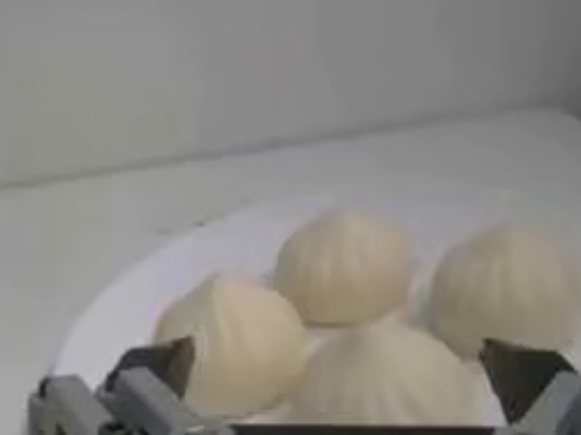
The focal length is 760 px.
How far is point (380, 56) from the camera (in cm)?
68.2
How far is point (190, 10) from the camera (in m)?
0.649
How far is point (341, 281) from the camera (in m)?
0.399
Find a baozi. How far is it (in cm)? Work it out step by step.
Position in the image: (346, 255)
Edges: (276, 268), (410, 268)
Apparent size = 410 - 276 = 134 px
True size ~ 7.4 cm
Depth = focal length * true size / apparent size = 760 * 7.4 / 134 = 42.0 cm
